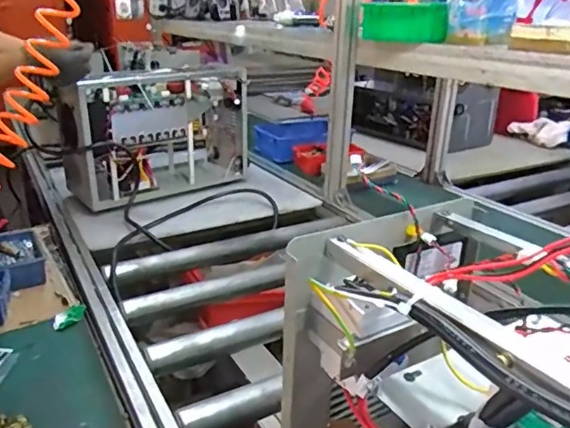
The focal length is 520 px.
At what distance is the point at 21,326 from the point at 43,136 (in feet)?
4.288

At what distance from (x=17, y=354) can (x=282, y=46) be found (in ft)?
3.517

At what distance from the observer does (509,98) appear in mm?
2113

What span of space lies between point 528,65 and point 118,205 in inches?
36.89

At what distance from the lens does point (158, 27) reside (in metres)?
2.464

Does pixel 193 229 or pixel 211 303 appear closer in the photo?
pixel 211 303

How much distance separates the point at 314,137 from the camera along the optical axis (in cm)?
168.4

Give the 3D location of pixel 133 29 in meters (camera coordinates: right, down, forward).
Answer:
(-0.721, -0.877, 2.453)

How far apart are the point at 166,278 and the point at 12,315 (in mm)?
362

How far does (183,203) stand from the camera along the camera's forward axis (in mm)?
1366

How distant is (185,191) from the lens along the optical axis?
140.6 cm

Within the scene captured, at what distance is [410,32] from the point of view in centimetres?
107.9

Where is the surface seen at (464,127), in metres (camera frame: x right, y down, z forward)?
(0.606, -0.293, 1.812)

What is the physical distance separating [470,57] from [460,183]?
0.612 m

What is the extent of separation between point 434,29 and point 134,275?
780 millimetres

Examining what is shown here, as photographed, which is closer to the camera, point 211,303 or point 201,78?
point 211,303

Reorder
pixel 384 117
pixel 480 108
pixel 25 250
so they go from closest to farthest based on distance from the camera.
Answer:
pixel 25 250 < pixel 480 108 < pixel 384 117

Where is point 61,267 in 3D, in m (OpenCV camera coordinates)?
(-0.424, 0.101, 0.958)

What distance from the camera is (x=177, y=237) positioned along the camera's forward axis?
1196mm

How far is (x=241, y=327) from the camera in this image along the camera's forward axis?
842 mm

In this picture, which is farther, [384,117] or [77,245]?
[384,117]

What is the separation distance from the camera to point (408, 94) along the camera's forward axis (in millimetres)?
2038

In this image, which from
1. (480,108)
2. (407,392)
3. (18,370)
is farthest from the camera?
(480,108)
